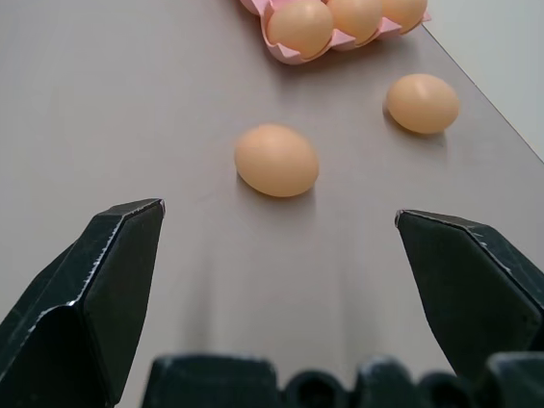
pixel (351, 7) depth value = 264 millimeters
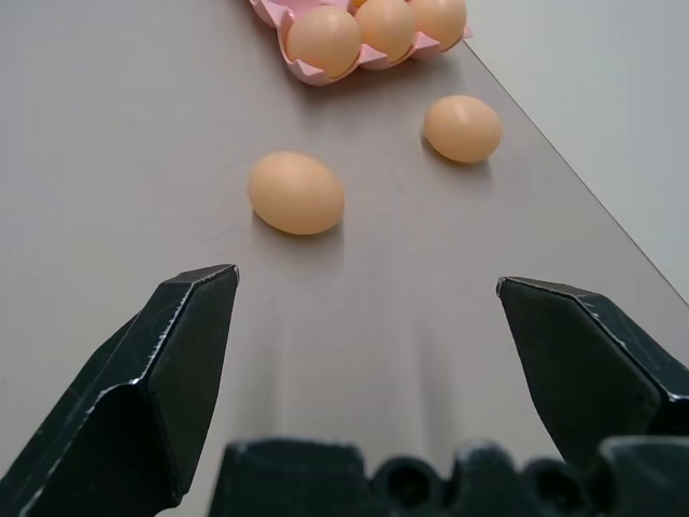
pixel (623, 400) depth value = 63 millimeters
